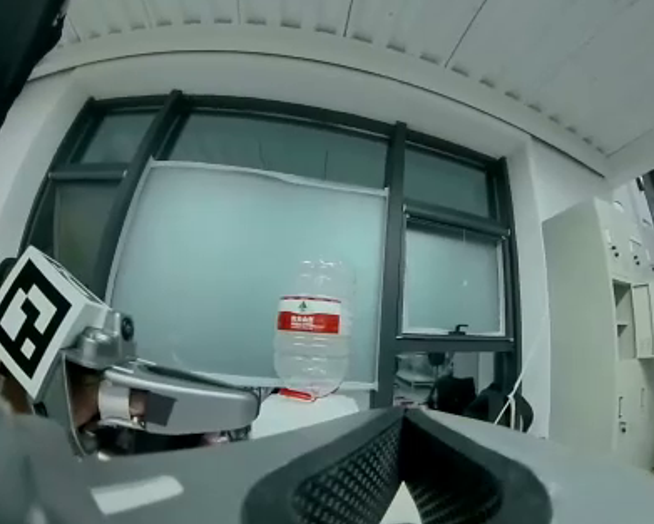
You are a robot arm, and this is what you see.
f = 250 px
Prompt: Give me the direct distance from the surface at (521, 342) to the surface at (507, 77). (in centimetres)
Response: ~185 centimeters

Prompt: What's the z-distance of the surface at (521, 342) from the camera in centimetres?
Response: ~121 centimeters

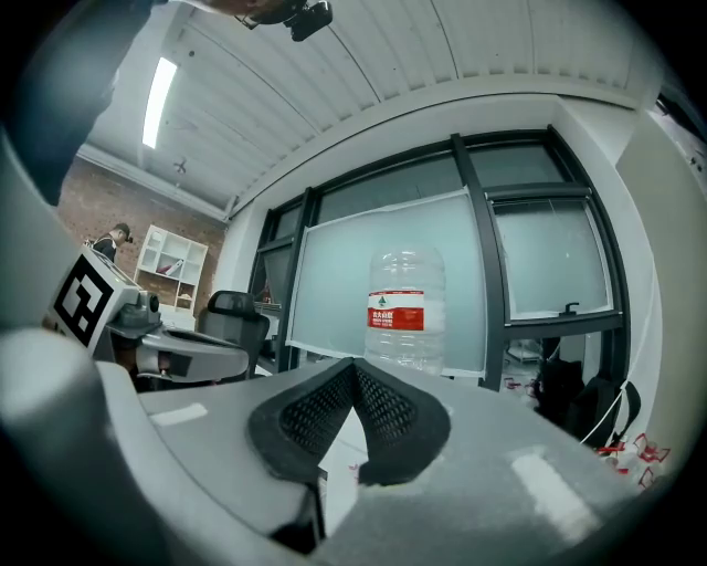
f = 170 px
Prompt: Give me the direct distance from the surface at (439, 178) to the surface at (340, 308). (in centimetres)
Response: ~135 centimeters

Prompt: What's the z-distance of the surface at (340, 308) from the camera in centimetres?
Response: ~131 centimeters

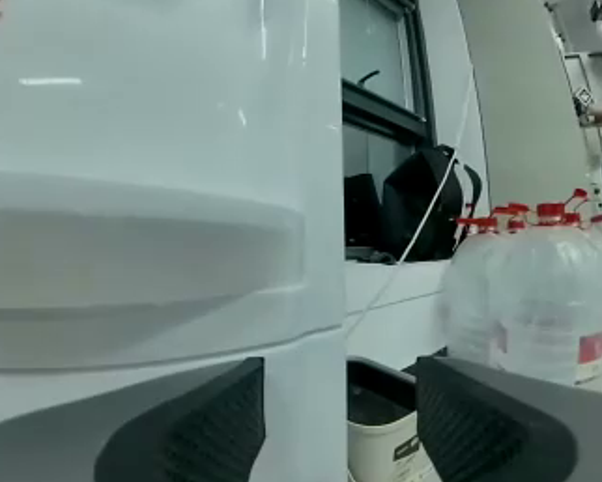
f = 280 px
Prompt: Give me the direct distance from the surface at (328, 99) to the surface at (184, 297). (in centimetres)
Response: ~12 centimeters

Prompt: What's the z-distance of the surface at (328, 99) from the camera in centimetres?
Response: ~14 centimeters

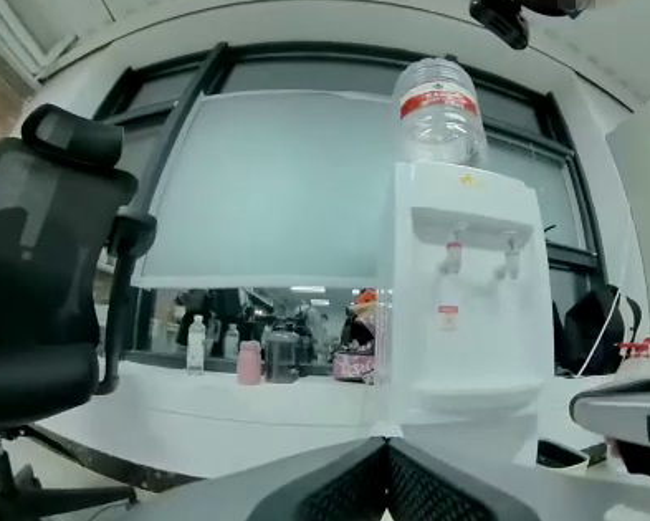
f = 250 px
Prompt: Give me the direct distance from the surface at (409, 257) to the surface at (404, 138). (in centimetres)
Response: ~36 centimeters

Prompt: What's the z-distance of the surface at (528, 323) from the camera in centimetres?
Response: ~33 centimeters

